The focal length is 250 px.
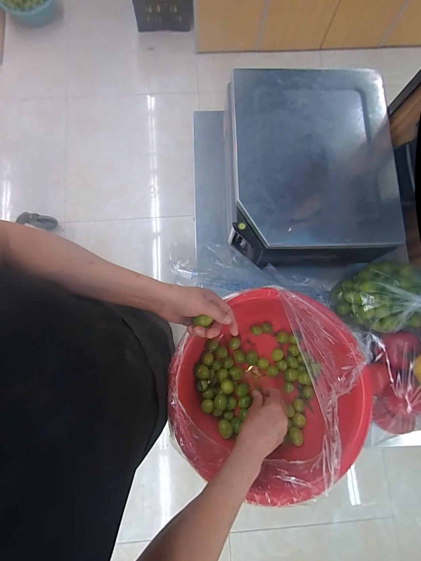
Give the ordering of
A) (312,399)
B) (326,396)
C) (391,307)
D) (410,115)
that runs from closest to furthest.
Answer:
(326,396)
(391,307)
(312,399)
(410,115)

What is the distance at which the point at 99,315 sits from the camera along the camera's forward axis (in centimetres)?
30.5

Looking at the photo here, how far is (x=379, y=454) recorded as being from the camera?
1.240m

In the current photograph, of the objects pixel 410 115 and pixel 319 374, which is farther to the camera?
pixel 410 115

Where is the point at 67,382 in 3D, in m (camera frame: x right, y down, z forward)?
(-0.122, 0.087, 0.216)

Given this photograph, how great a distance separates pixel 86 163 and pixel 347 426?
1699 millimetres

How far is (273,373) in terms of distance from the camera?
526 millimetres

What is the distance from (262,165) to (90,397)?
1.441 ft

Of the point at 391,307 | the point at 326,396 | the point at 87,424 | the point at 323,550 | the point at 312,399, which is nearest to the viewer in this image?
the point at 87,424

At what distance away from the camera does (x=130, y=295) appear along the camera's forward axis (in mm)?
380

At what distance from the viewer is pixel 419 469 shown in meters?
1.213

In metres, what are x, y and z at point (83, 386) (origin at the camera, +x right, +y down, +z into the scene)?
(-0.114, 0.095, 0.226)

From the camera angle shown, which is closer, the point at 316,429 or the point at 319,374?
the point at 319,374

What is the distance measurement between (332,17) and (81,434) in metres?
2.195

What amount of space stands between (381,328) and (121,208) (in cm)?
134.3

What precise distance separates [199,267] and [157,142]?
1.314m

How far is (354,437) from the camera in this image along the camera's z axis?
0.430 meters

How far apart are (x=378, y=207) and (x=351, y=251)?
0.297 feet

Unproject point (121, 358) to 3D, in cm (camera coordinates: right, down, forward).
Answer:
(-10.7, 9.4, 30.4)

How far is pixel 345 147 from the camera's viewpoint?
1.517ft

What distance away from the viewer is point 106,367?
265mm

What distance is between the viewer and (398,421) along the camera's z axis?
45.4 cm
